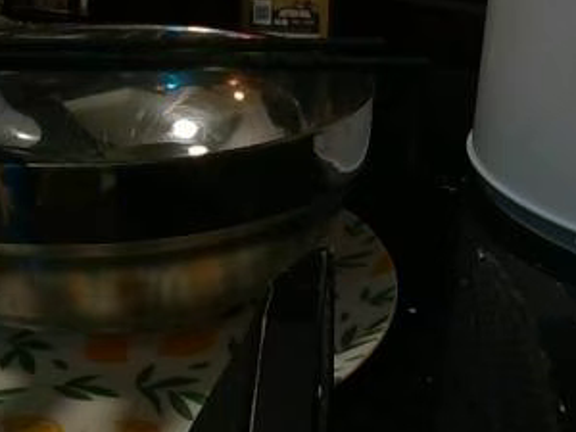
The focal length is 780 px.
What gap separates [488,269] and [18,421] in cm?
15.4

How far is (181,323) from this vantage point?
22.8 cm

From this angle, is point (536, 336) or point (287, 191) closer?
point (536, 336)

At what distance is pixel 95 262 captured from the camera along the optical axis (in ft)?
0.67

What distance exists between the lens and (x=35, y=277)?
0.21 metres

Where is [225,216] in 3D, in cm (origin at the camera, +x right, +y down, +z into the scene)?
(-1.6, 0.0, 21.0)

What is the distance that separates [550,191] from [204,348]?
0.548 ft

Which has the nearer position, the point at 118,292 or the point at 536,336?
the point at 536,336

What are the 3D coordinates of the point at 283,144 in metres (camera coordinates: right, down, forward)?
(-0.001, -0.020, 0.209)

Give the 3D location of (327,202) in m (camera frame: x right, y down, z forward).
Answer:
(0.012, -0.005, 0.236)

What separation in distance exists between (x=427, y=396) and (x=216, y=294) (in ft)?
0.22

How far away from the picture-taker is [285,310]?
0.303 feet

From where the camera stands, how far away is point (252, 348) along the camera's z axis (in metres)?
0.09

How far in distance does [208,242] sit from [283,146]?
33 millimetres

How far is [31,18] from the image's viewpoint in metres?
0.52

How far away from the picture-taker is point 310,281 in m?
0.10

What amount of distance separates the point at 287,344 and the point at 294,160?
0.13 meters

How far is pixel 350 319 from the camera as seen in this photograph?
233mm

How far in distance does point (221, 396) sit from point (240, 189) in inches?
5.11

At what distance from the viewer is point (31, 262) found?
203 millimetres
